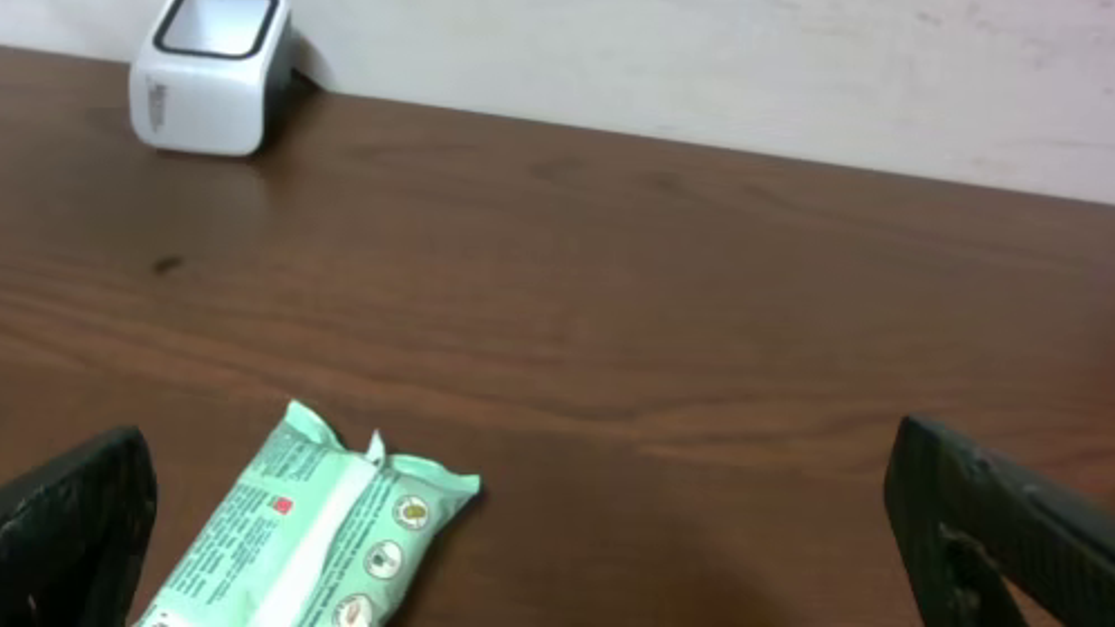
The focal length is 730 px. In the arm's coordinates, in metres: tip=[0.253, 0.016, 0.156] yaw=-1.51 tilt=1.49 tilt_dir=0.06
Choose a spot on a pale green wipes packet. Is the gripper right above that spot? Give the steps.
Pale green wipes packet: pixel (328, 518)
Spot straight below the gripper: below the picture
Offset right in the picture ≈ -0.047 m
Offset up in the picture ≈ 0.092 m
Picture right, in the arm's axes = (cos(yaw), sin(yaw)) = (cos(-1.51), sin(-1.51)) = (0.061, -0.998)
Picture up, in the arm's axes = (-sin(yaw), cos(yaw)) = (0.998, 0.061)
Move = offset right × picture right + offset up × picture up = -0.047 × (0.061, -0.998) + 0.092 × (0.998, 0.061) = (0.089, 0.053) m
Target = tip + move = (0.253, 0.016) + (0.089, 0.053) = (0.342, 0.069) m
Distance to move = √(0.089² + 0.053²) = 0.104 m
Lined up (within 0.02 m)? 0.104 ≥ 0.02, so no
